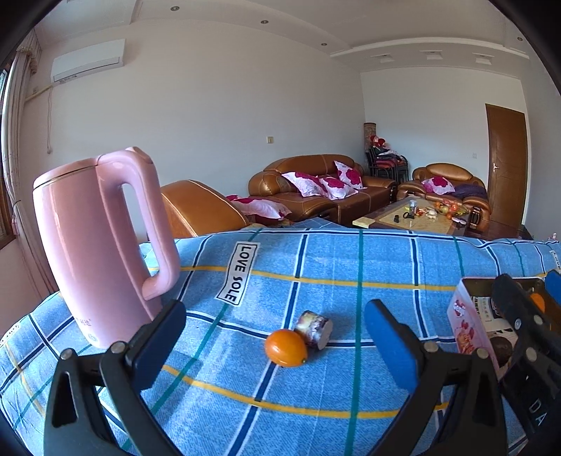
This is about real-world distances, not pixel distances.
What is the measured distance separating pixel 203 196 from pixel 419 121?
4.091 metres

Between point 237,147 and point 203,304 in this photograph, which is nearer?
point 203,304

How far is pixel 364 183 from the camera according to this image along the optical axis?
2995mm

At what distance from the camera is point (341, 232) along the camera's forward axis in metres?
0.296

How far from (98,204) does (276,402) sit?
247 millimetres

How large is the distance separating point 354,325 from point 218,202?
3.048 feet

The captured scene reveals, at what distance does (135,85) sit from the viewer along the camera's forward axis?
134.5 cm

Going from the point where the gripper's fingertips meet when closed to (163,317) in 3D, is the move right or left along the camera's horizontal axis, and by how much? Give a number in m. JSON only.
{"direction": "left", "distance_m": 0.050}

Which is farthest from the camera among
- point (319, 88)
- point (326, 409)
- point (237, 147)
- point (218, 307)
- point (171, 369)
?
point (319, 88)

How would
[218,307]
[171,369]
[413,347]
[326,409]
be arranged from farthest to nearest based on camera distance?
[218,307] → [171,369] → [326,409] → [413,347]

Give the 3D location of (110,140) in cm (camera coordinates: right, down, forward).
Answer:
(-151.3, -92.0, 139.8)

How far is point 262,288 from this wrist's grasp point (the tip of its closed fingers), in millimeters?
131

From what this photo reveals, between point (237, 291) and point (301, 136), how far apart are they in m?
2.975

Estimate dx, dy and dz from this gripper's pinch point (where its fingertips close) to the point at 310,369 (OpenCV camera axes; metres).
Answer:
(0.034, 0.084, 0.038)

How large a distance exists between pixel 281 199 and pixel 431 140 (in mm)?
3242

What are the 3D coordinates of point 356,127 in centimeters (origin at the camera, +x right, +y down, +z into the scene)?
(158.2, -217.1, 351.4)

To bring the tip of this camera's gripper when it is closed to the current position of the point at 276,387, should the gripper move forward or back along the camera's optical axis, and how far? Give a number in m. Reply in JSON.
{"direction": "forward", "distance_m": 0.023}

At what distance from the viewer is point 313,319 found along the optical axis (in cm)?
19.1

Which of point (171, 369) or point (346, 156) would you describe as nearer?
point (171, 369)

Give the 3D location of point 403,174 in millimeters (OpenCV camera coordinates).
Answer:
(2366, -1204, 3293)

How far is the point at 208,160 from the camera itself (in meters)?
2.094

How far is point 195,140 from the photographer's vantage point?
1.942m

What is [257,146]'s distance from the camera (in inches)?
95.12

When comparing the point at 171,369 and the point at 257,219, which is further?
the point at 257,219

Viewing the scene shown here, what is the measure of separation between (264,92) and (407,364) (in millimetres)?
2911

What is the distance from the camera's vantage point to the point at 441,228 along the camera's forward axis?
1189mm

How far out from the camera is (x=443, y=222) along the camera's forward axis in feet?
4.210
